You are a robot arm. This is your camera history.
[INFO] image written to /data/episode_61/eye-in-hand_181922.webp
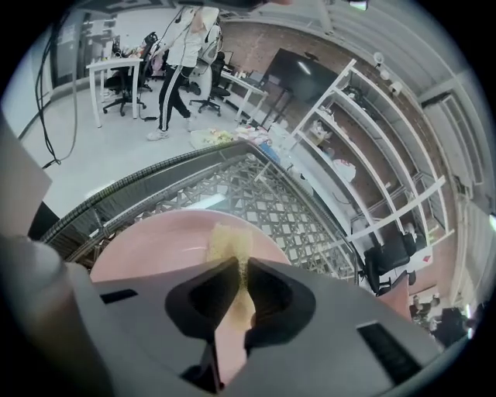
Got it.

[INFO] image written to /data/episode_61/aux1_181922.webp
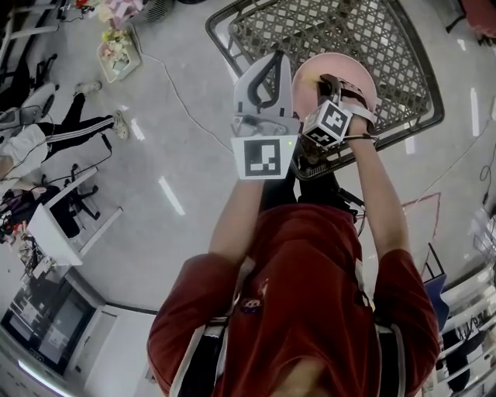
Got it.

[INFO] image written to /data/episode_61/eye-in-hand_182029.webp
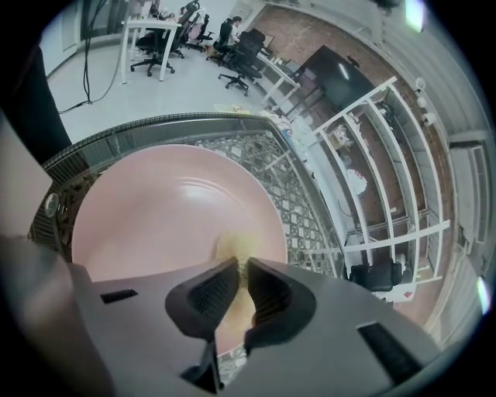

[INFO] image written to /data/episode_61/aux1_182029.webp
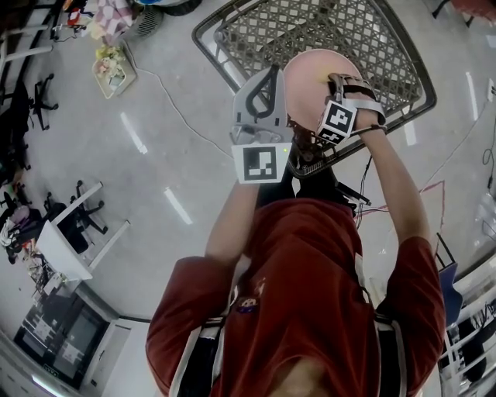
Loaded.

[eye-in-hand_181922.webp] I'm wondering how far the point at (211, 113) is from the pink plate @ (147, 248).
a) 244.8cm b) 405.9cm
a
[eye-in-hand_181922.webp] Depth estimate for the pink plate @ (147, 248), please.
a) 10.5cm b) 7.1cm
a
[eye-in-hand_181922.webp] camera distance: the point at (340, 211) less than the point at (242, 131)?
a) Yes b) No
b
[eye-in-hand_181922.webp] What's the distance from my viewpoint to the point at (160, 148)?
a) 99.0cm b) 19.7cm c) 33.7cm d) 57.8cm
a
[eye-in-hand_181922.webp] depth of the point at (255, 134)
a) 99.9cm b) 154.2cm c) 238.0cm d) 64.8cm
a
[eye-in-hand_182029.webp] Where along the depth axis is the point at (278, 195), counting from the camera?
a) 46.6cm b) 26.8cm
b
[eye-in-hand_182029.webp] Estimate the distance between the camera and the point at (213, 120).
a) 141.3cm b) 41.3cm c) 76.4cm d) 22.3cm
d
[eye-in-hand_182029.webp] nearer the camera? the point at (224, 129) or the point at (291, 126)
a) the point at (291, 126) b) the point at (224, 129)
b
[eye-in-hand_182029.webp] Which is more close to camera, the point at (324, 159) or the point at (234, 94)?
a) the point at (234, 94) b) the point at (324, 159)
a
